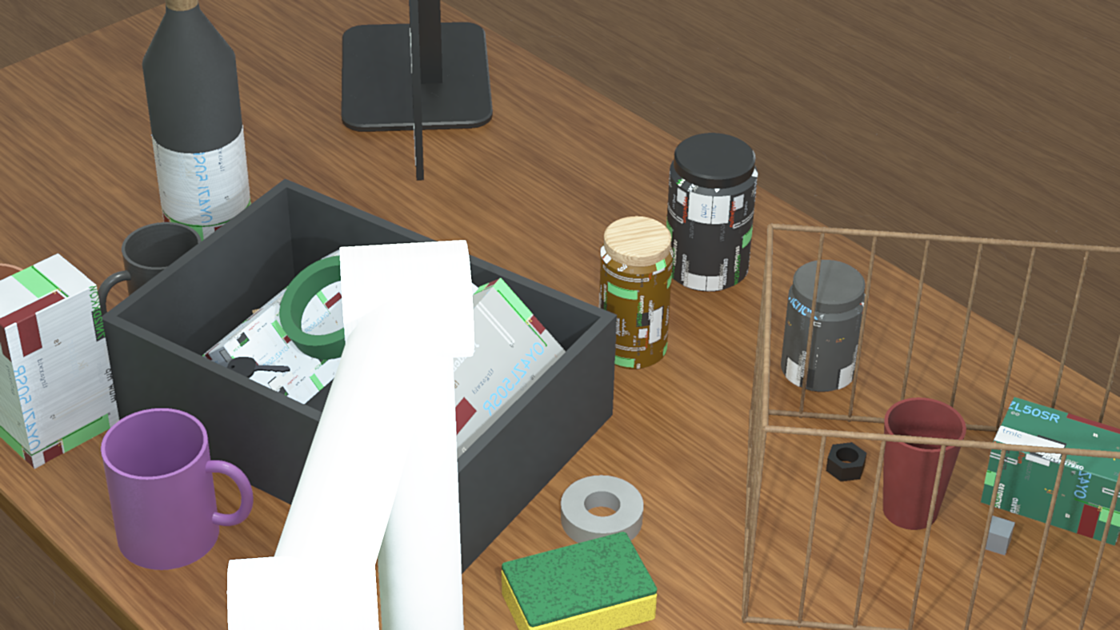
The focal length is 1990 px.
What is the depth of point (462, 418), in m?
1.702
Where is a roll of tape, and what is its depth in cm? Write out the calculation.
Position in the image: (601, 496)
Edges: (561, 509), (642, 509)
Size in pixels = 642 - 561 = 81 px
Actual size ≈ 7.1 cm
Depth = focal length * actual size / size in pixels = 1990 * 7.1 / 81 = 174.4 cm
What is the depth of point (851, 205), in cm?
337.0
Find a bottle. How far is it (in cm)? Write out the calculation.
Position in the image: (195, 121)
Edges: (150, 123), (241, 114)
Size in pixels = sqrt((241 - 150)^2 + (123 - 114)^2) = 91 px
Actual size ≈ 8.6 cm
Depth = focal length * actual size / size in pixels = 1990 * 8.6 / 91 = 188.1 cm
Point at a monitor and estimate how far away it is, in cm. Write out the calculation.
Position in the image: (390, 76)
Edges: (342, 90), (490, 90)
Size in pixels = 490 - 342 = 148 px
Actual size ≈ 16.9 cm
Depth = focal length * actual size / size in pixels = 1990 * 16.9 / 148 = 227.2 cm
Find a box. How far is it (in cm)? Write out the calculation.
Position in the image: (53, 362)
Edges: (32, 265), (63, 453)
Size in pixels = sqrt((63 - 32)^2 + (453 - 265)^2) = 191 px
Actual size ≈ 17.7 cm
Depth = focal length * actual size / size in pixels = 1990 * 17.7 / 191 = 184.4 cm
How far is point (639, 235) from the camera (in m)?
1.841
